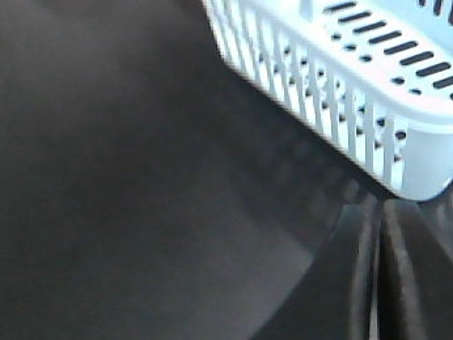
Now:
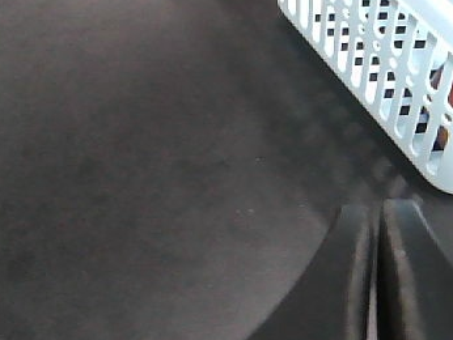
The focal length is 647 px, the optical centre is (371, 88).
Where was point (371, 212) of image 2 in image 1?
on the gripper
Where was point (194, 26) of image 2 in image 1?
[148, 89]
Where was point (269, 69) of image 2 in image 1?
[224, 117]
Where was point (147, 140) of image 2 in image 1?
[128, 212]
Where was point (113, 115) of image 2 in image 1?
[92, 195]
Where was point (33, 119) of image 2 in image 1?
[22, 215]
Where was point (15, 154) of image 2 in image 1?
[14, 253]
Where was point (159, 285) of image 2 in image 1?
out of view
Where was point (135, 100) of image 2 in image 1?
[109, 175]
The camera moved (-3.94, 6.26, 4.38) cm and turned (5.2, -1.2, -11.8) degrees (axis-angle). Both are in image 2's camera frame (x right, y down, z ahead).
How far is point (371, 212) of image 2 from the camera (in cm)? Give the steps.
Same point in image 1: it moves with the camera, so can't triangulate
Depth ≈ 11.0 cm
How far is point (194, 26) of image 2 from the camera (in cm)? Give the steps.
Same point in image 1: (148, 89)
Lens distortion: small
Without the rotation = (148, 89) rotated by (-5.2, 1.2, 11.8) degrees = (161, 103)
Disparity in y = 103 - 26 = 77 px
Pixels from centre = 103 - 88 = 15 px
Depth = (focal length × move down - pixels from centre × move ahead) / disparity = (647 × 6.26 - 15 × 4.38) / 77 = (4050.22 - 65.7) / 77 = 3984.52 / 77 = 51.7 cm
